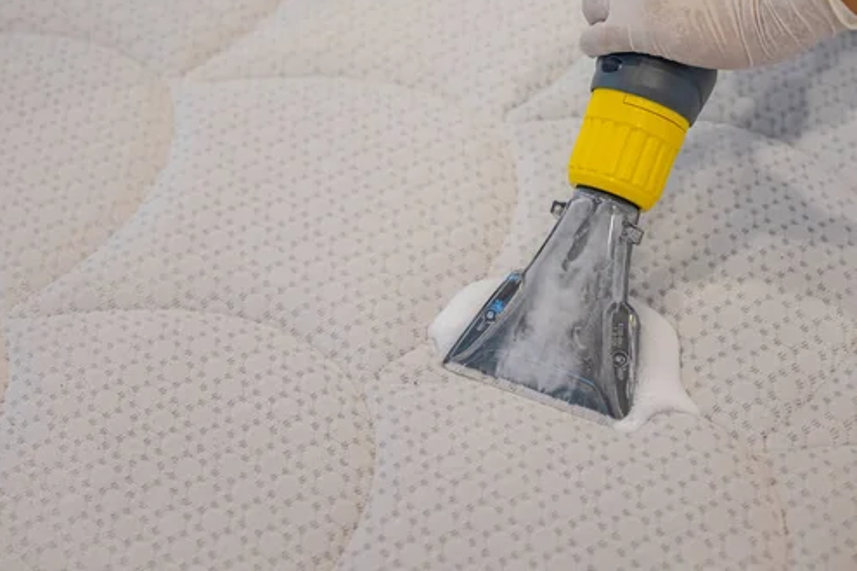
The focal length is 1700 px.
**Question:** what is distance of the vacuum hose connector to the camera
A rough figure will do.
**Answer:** 1.01 m

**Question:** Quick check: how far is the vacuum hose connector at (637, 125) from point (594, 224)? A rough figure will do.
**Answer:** 0.06 m

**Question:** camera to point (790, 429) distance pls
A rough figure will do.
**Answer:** 0.99 m

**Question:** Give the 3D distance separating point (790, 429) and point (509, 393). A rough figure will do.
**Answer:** 0.16 m

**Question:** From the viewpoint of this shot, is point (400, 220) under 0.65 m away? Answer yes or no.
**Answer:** no

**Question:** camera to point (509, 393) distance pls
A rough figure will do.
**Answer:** 1.00 m

